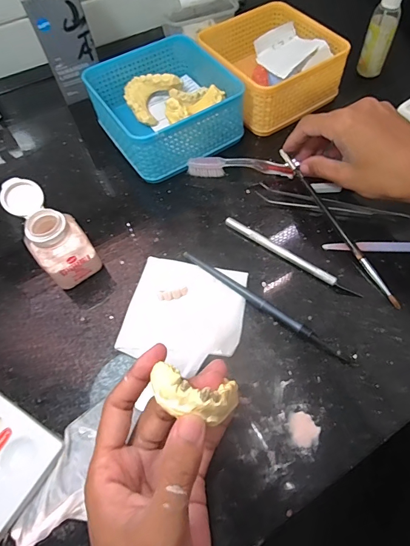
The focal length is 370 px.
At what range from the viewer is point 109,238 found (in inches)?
14.28

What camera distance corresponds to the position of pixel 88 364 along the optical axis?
310 millimetres

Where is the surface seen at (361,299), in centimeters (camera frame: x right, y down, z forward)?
(13.5, 2.2, 31.5)

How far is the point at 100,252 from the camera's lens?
14.00 inches

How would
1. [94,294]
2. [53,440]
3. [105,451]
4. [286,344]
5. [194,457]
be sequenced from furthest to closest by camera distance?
[94,294] → [286,344] → [53,440] → [105,451] → [194,457]

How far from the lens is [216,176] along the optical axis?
0.386m

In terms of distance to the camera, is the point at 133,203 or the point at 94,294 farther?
the point at 133,203

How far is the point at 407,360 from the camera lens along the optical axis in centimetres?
28.9

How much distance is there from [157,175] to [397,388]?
0.288 m

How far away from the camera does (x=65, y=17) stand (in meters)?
0.380

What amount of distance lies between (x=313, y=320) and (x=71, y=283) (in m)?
0.208

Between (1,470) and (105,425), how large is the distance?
93 mm

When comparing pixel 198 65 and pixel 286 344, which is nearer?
pixel 286 344

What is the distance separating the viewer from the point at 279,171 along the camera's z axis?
371mm

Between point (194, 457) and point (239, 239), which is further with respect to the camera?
point (239, 239)

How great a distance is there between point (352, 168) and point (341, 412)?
7.58 inches

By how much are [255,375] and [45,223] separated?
202 mm

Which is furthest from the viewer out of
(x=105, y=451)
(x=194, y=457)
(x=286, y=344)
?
(x=286, y=344)

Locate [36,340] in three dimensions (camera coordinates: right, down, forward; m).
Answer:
(-0.136, 0.054, 0.323)

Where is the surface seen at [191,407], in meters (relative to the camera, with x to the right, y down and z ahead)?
(-0.007, 0.073, 0.213)

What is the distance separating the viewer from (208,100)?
39.4 centimetres

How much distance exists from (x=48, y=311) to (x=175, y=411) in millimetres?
172

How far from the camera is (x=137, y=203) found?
380 mm
